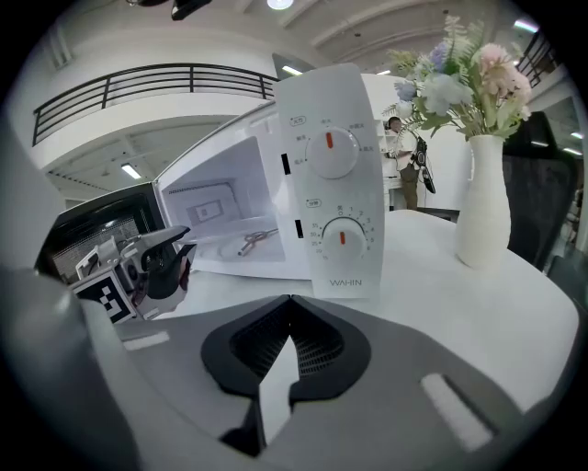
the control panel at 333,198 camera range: 10.7cm.
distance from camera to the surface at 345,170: 8.6cm.
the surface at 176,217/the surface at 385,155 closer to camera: The surface at 176,217.
